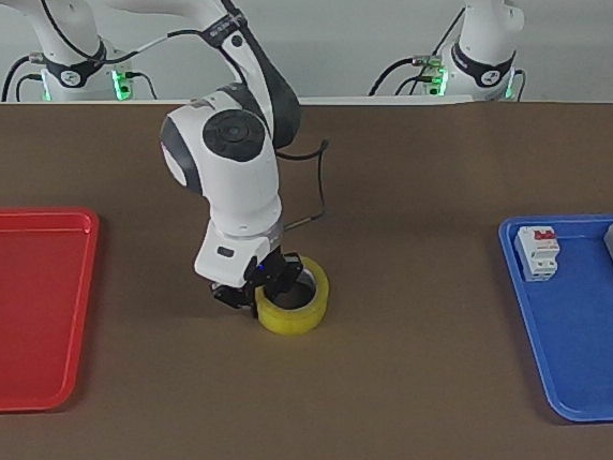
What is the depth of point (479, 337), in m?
0.97
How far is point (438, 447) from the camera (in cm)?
87.3
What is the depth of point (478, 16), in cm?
122.0
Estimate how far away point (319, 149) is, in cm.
119.4
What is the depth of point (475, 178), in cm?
114.6
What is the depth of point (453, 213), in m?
1.10
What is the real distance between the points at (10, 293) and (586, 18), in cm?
170.1
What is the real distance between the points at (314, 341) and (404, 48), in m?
1.23
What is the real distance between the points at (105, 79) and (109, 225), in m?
0.40
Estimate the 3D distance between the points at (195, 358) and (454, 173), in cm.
55.7
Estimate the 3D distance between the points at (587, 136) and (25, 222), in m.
0.99
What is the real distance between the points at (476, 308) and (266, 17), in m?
1.15
